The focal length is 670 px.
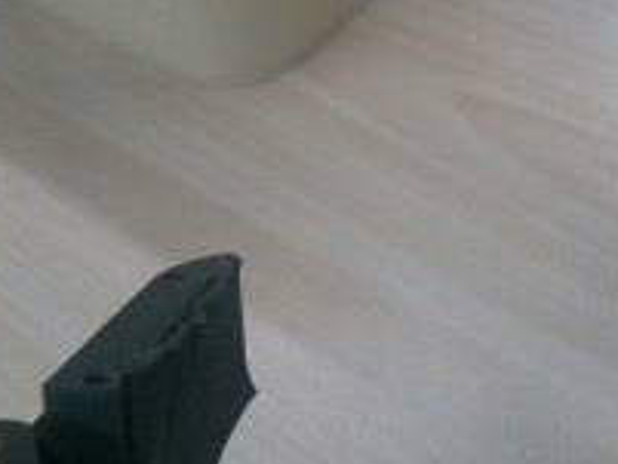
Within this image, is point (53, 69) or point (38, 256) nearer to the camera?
point (38, 256)

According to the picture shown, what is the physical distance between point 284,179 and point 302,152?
0.01 m

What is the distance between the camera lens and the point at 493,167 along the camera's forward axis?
17.7cm

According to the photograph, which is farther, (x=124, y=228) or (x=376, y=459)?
(x=124, y=228)

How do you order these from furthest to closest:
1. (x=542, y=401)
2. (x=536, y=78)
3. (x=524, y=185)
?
1. (x=536, y=78)
2. (x=524, y=185)
3. (x=542, y=401)

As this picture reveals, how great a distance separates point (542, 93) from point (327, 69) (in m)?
0.07

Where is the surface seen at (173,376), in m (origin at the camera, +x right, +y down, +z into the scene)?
(-0.014, 0.016, 0.076)

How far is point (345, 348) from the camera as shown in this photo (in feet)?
0.52

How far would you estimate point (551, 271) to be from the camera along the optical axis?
156mm

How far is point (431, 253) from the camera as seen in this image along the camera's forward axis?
0.546 ft

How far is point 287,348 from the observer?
160mm

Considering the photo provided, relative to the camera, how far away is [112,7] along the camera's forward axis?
220mm

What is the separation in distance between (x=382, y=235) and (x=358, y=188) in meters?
0.02

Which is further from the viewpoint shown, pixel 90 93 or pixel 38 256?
pixel 90 93

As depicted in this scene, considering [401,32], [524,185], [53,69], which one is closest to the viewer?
[524,185]

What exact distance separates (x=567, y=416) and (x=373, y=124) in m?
0.10

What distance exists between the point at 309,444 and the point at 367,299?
37mm

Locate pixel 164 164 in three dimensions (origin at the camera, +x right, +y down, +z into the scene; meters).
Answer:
(-0.040, -0.019, 0.202)

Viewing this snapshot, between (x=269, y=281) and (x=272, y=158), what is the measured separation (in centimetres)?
4.0

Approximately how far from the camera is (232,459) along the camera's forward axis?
5.81 inches

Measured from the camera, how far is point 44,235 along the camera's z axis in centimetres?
19.6

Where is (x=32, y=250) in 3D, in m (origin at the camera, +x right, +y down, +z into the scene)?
(-0.073, 0.005, 0.193)

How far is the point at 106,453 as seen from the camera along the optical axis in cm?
6.8
